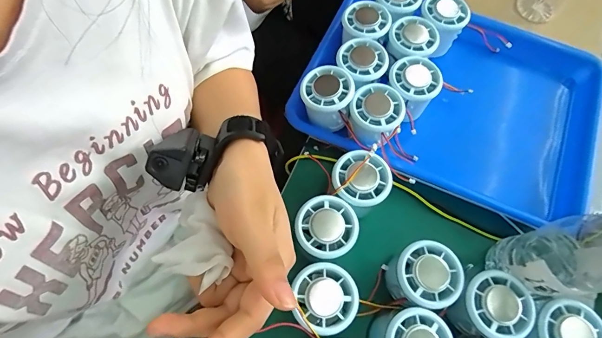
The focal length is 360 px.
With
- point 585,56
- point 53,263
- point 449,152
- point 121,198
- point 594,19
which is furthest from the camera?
point 449,152

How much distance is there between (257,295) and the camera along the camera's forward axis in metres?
0.212

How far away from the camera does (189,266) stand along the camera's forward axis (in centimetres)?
23.2

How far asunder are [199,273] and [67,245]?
103mm

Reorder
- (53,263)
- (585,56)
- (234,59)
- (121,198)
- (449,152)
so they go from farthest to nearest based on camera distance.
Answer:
(449,152) → (585,56) → (234,59) → (121,198) → (53,263)

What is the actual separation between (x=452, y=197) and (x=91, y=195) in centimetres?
35.1

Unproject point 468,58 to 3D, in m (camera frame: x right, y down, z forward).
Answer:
(0.242, -0.160, 0.523)

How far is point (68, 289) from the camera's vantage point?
0.270 m

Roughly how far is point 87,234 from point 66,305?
2.34 inches

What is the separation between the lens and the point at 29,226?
0.225 meters

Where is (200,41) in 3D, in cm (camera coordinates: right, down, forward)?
(-9.0, -11.5, 32.5)

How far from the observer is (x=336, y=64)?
40.1cm

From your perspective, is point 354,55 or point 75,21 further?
point 354,55

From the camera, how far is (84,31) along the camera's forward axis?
0.221 metres

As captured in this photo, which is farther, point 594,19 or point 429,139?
point 429,139

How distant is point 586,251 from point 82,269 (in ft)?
1.364

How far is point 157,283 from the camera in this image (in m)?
0.424

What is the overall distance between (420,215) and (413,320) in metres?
0.128

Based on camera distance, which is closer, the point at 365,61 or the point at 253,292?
the point at 253,292

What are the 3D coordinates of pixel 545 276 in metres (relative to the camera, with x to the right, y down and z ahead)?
(0.196, 0.086, 0.290)

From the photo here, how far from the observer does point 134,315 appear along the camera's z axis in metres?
0.410

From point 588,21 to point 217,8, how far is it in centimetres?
52.2

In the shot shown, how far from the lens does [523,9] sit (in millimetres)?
513
